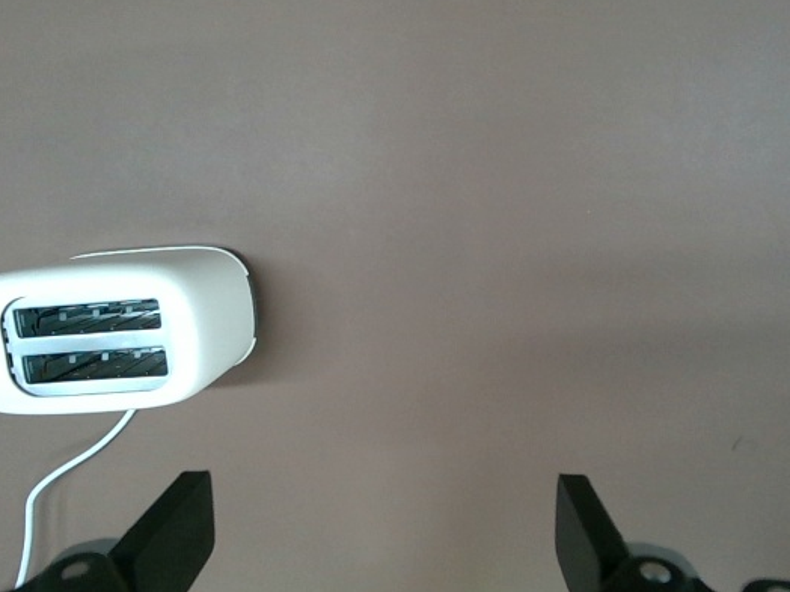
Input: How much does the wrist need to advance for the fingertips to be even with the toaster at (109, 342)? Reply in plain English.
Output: Around 35.1cm to go.
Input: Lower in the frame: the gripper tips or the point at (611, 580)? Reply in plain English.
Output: The point at (611, 580) is lower in the frame.
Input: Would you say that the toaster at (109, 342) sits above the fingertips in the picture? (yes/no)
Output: Yes.
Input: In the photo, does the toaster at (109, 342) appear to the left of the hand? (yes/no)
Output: yes
